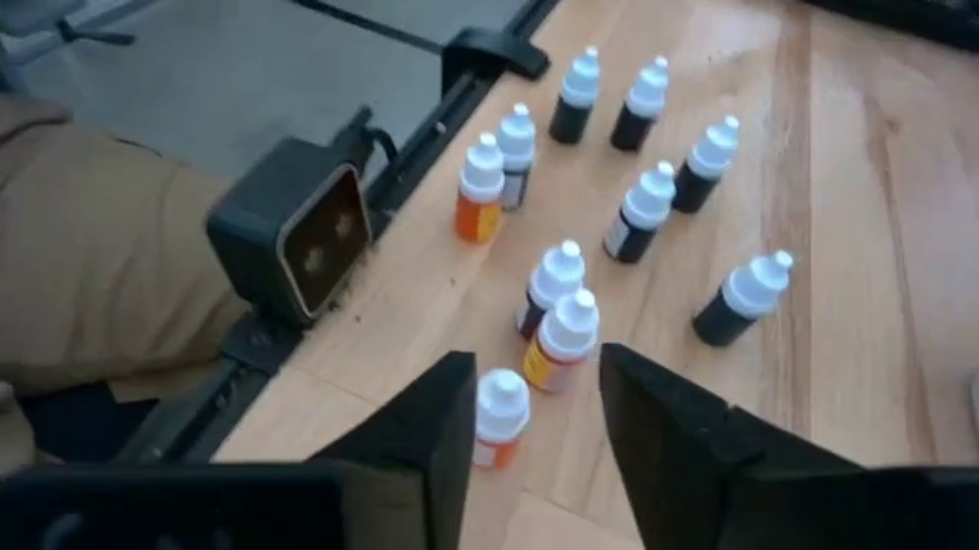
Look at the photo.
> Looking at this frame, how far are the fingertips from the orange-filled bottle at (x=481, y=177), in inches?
Roughly 3.9 in.
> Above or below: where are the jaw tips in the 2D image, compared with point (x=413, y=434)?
The jaw tips appear above point (x=413, y=434) in the 2D image.
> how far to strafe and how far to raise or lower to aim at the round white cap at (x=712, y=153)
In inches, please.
Move 3.4 in right and 1.1 in up.
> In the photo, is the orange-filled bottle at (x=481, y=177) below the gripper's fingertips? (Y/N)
N.
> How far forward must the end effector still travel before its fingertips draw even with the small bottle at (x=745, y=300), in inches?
It's 2.7 in.
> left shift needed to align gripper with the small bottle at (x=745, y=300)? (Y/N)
N
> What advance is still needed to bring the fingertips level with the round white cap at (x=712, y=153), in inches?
Around 5.1 in to go.
